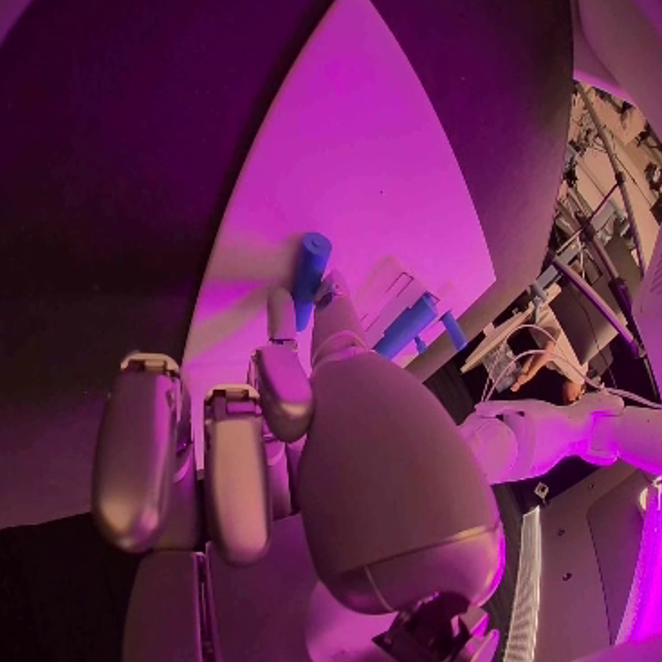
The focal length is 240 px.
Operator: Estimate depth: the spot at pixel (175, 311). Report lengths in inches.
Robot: Approx. 4.3 in
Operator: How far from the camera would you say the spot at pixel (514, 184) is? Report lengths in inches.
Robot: Approx. 6.9 in
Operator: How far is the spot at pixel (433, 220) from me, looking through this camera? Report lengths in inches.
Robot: Approx. 6.2 in
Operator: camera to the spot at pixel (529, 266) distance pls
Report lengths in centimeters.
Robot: Approx. 41.3 cm
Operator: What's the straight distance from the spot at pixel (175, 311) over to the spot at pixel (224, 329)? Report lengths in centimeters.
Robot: Approx. 3.0 cm
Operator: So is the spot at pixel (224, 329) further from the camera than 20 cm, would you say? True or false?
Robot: False
